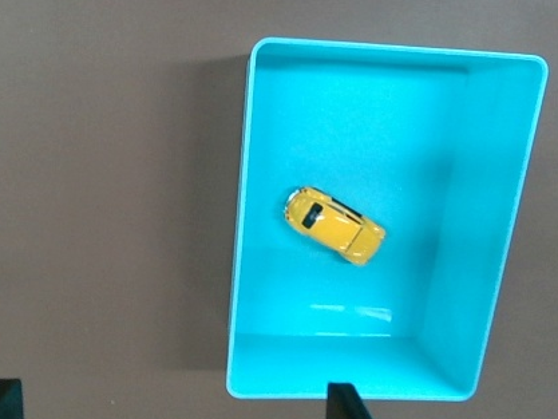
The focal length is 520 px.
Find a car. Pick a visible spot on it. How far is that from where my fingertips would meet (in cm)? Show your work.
Where the fingertips would meet: at (179, 394), depth ≈ 16.4 cm
Car: at (315, 213), depth ≈ 50.1 cm
Forward = object depth − fingertip depth = 50.1 − 16.4 = 33.7 cm
Right of the fingertips ≈ 10.9 cm
Down from the fingertips ≈ -5.2 cm
Distance = √(forward² + right² + down²) = √(33.7² + 10.9² + (-5.2)²) = 35.8 cm
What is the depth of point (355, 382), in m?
0.49
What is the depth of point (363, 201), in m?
0.53
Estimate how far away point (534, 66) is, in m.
0.41
